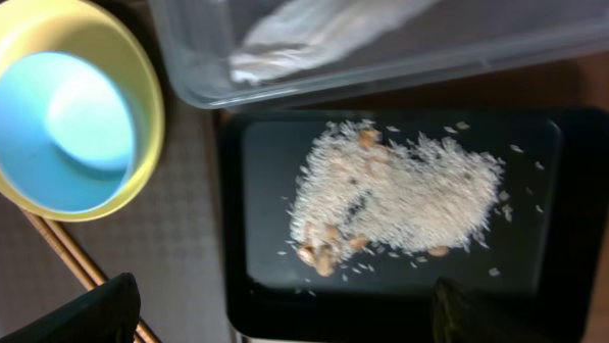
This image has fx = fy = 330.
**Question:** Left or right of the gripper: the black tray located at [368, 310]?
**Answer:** right

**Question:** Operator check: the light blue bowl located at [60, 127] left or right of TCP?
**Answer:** left

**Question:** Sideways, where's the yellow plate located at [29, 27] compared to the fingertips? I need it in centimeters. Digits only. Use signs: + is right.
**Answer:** -20.9

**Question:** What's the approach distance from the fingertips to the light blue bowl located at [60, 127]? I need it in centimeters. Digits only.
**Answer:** 21.3

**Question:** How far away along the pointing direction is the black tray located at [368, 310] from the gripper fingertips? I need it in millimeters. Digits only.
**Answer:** 152

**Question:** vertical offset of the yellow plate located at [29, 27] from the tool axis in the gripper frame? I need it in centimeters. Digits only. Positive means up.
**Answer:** 7.5

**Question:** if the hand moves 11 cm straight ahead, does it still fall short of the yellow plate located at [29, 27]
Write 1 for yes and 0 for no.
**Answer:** 1

